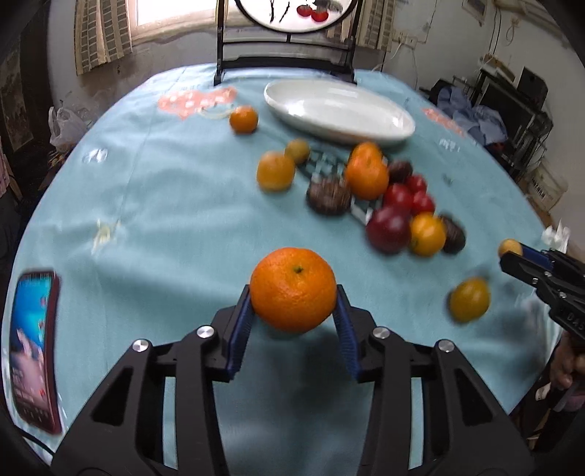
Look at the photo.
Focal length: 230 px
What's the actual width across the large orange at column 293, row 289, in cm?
approximately 4.1 centimeters
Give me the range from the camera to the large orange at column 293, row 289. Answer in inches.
approximately 3.7 inches
